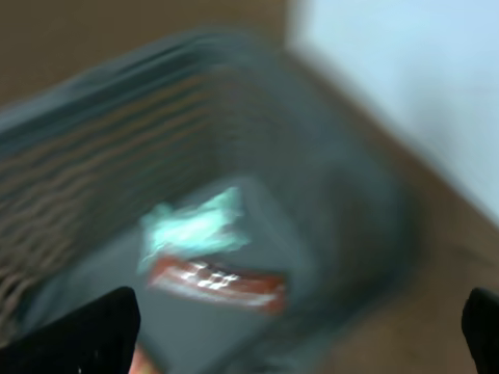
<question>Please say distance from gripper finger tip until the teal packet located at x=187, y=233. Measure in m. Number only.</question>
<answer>0.406</answer>
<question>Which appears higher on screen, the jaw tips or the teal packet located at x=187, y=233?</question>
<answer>the teal packet located at x=187, y=233</answer>
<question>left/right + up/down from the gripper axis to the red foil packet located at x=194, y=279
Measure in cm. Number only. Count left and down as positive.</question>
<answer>+14.3, +24.4</answer>
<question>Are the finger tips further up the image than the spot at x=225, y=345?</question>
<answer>yes</answer>
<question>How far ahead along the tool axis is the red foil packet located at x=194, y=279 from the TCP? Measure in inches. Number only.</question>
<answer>11.3</answer>
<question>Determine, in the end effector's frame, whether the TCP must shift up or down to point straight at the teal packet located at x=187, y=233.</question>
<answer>down</answer>
